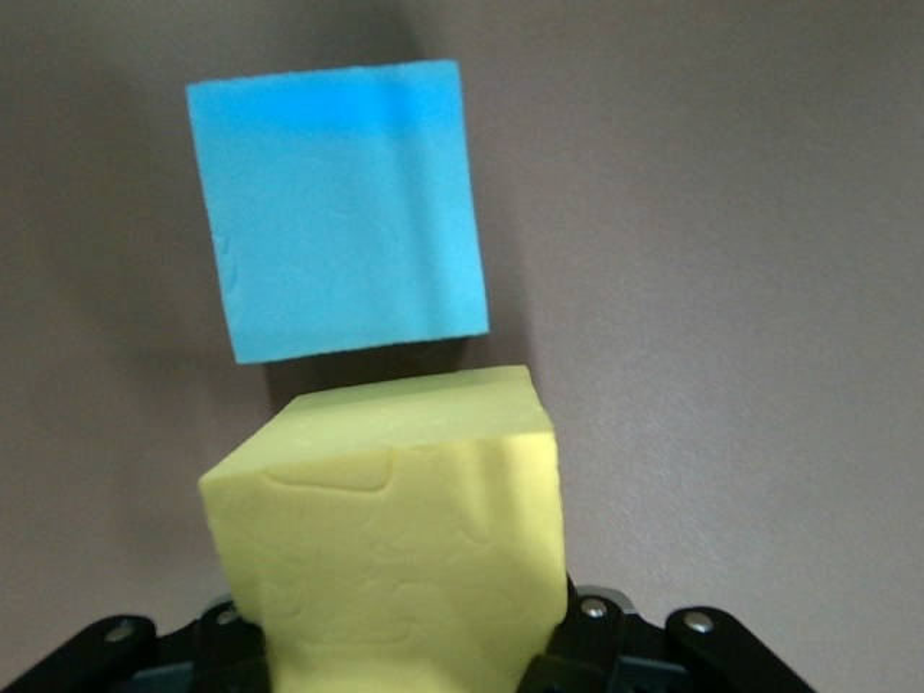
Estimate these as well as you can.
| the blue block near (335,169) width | 0.06 m. |
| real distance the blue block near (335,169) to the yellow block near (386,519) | 0.07 m. |
